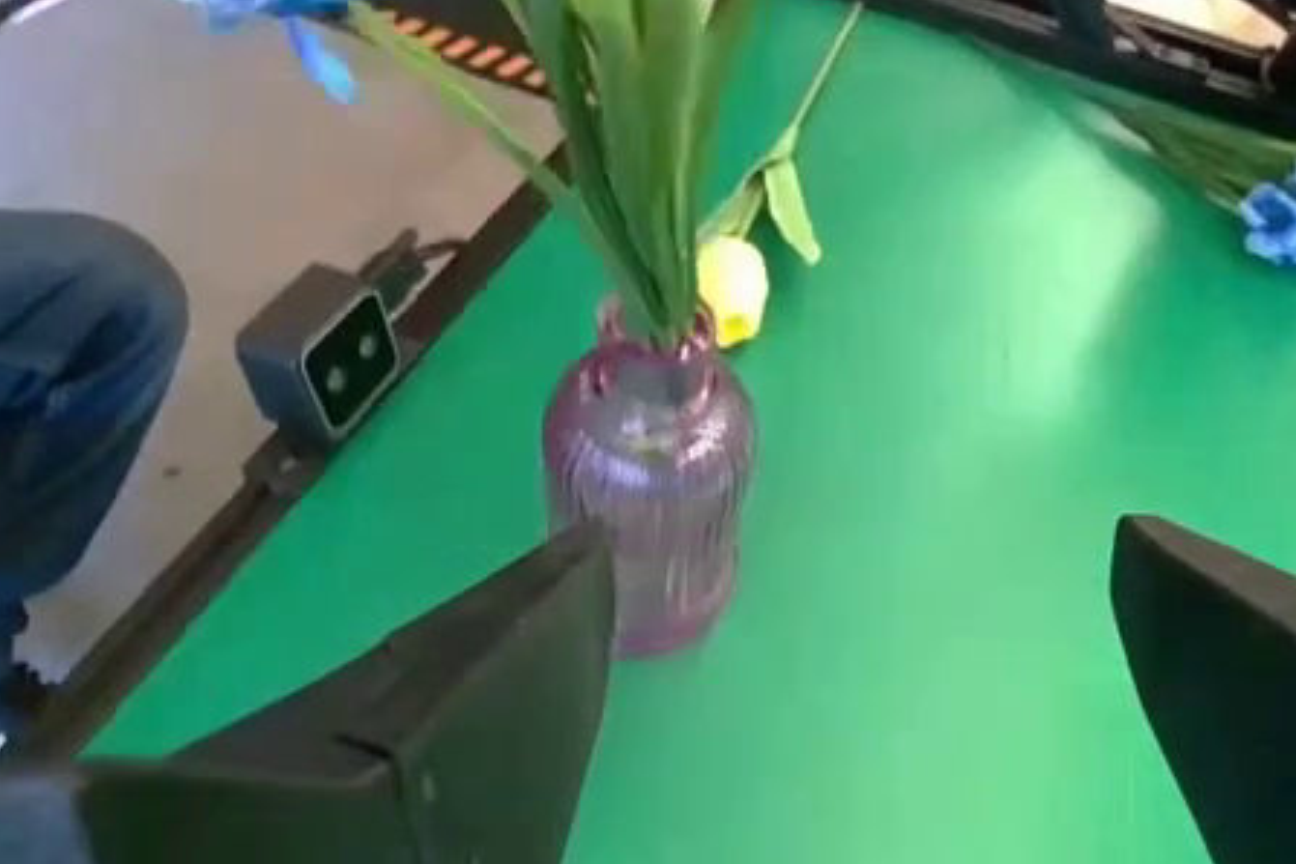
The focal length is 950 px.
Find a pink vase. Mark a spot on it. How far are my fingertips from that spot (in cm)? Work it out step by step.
Where the fingertips would meet: pixel (851, 577), depth ≈ 10.9 cm
Pink vase: pixel (653, 491), depth ≈ 25.4 cm
Forward = object depth - fingertip depth = 25.4 - 10.9 = 14.5 cm
Right of the fingertips ≈ -3.9 cm
Down from the fingertips ≈ 0.2 cm
Total distance = √(forward² + right² + down²) = √(14.5² + (-3.9)² + 0.2²) = 15.0 cm
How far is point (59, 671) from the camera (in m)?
0.289
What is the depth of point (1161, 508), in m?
0.385
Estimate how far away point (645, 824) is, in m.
0.283
